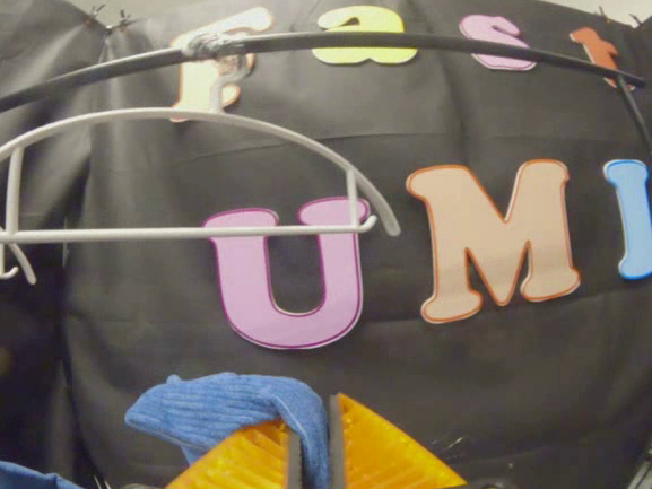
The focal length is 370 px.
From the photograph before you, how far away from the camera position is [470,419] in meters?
0.54

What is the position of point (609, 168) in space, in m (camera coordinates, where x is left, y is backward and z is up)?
(-0.615, -0.584, 0.186)

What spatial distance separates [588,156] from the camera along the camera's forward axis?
1.960 ft

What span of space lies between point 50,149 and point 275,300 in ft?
1.92

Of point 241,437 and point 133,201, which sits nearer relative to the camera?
point 241,437

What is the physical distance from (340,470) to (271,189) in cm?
59.3

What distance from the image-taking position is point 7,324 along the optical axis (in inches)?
16.35

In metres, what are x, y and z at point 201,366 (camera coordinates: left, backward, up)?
(0.218, -0.579, -0.245)

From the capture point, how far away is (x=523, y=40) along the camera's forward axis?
2.316ft

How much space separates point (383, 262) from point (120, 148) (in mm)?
623

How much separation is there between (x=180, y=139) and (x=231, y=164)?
0.14 meters

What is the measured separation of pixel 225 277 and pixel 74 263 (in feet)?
1.09

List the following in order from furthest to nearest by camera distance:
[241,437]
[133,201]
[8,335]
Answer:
[133,201] > [8,335] > [241,437]

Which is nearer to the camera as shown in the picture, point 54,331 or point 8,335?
point 8,335

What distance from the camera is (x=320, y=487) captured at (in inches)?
3.27

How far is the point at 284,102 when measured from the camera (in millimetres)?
660

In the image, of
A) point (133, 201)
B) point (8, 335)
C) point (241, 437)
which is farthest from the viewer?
point (133, 201)

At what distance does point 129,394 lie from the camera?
0.55 metres

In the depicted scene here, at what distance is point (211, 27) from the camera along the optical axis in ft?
2.29

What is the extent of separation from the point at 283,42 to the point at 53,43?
0.79 m

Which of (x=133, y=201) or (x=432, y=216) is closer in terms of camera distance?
(x=432, y=216)

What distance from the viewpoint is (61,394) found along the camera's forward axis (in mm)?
503

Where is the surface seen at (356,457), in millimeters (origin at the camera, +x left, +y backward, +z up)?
(-10, -92, -73)
